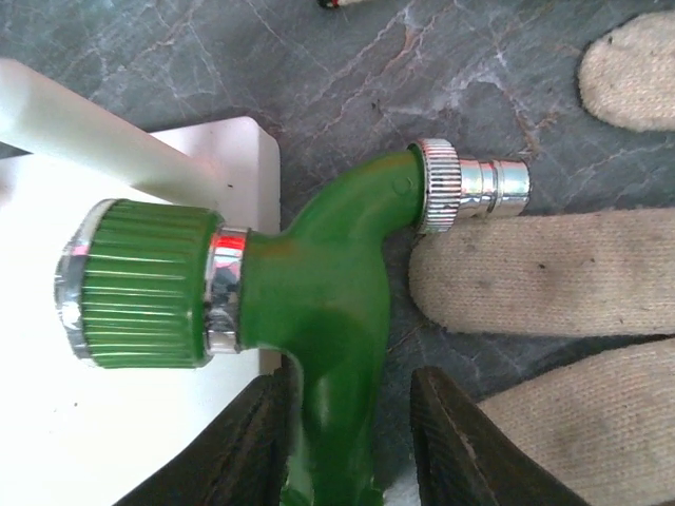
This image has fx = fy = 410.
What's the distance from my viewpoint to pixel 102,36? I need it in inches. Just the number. 6.2
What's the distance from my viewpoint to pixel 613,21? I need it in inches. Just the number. 4.3
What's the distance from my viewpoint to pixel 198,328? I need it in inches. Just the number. 3.2
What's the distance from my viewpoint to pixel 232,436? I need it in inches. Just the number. 2.5
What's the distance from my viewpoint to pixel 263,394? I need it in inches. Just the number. 3.1
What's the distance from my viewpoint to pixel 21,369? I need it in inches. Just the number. 5.2
